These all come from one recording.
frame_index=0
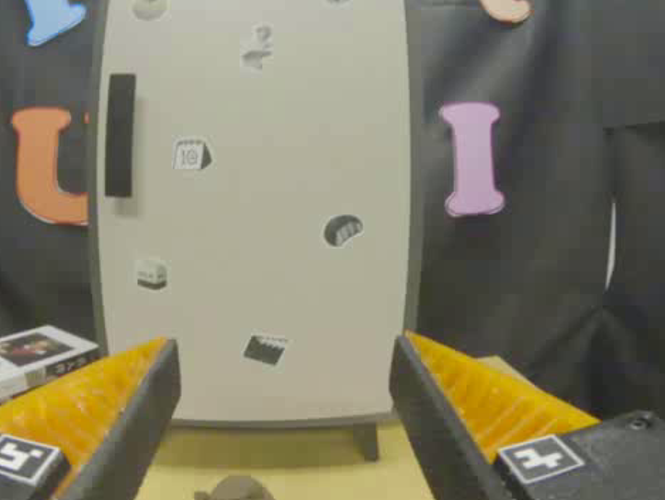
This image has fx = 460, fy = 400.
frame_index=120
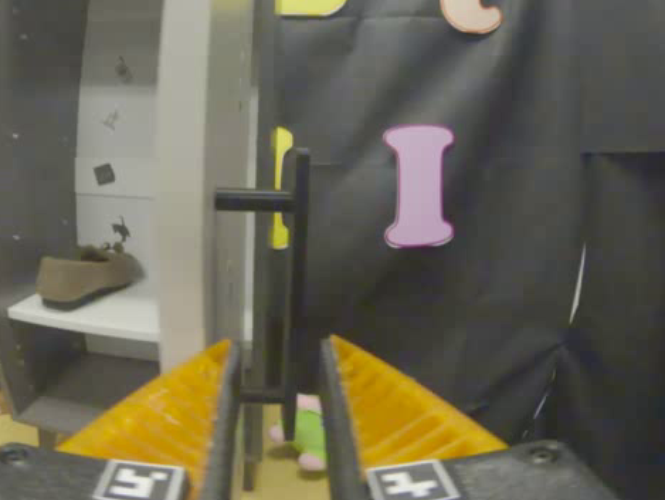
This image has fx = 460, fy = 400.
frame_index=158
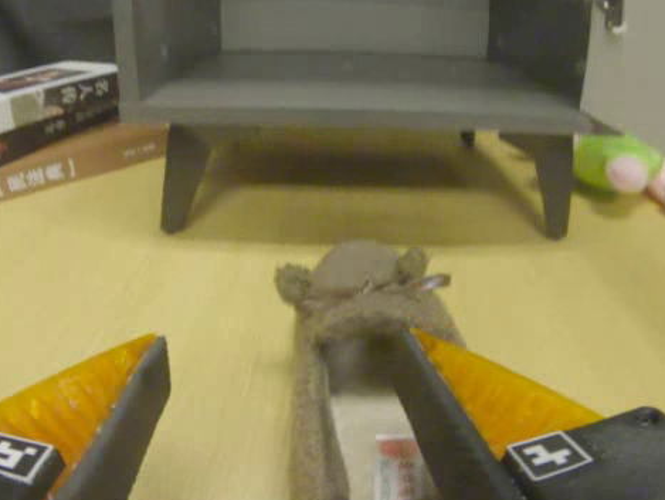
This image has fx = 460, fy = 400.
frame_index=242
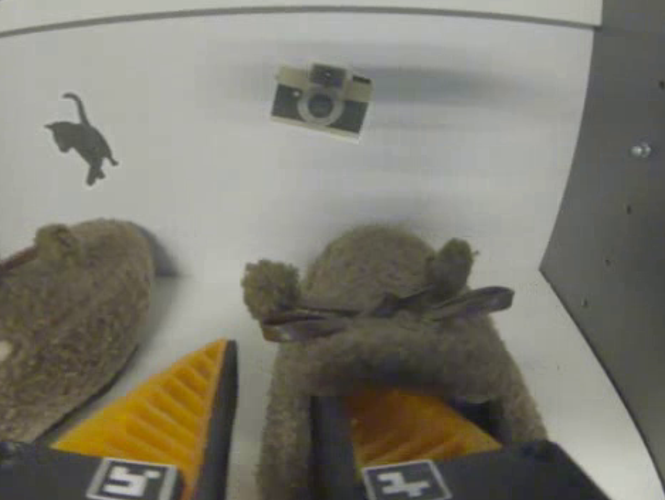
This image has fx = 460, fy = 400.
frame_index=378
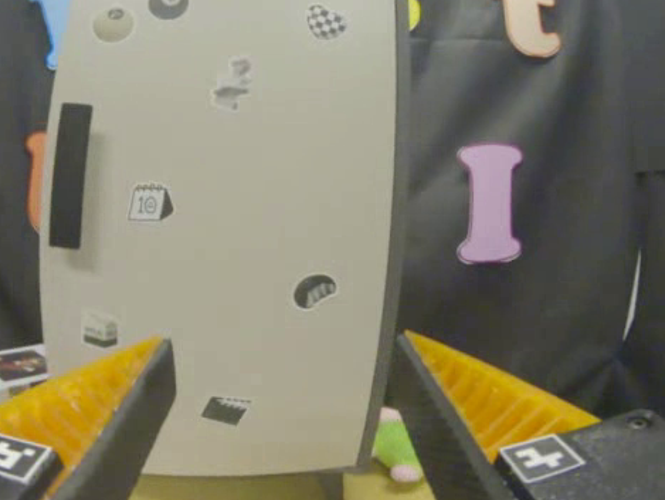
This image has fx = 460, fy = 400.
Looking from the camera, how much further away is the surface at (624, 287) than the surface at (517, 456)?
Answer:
937 mm
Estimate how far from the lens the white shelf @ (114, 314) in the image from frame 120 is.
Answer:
585 mm
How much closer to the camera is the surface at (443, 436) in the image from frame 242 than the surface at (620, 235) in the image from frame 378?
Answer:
911 mm
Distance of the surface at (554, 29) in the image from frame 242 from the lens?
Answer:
167 mm
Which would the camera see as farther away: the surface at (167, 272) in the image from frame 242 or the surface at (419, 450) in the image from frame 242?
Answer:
The surface at (167, 272) in the image from frame 242
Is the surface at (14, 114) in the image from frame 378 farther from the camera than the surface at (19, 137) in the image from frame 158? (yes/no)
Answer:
Yes
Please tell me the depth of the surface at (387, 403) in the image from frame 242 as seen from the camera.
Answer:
115 mm
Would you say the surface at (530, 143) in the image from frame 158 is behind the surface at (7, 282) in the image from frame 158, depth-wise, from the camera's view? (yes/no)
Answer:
Yes
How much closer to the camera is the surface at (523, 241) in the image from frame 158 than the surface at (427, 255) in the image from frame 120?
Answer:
677 mm
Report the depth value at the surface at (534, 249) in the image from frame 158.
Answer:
382 mm
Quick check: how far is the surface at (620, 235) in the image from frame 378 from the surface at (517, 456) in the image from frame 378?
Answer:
1163 mm
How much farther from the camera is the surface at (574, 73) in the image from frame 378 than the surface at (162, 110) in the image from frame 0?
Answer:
594 mm
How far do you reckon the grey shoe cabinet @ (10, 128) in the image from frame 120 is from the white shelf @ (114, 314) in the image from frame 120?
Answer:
337 mm
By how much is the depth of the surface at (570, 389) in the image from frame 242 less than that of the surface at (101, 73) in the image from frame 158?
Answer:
317 mm
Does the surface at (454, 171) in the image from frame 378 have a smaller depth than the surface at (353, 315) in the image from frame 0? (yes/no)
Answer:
No
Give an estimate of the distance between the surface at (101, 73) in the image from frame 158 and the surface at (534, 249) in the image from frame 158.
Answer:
550 mm
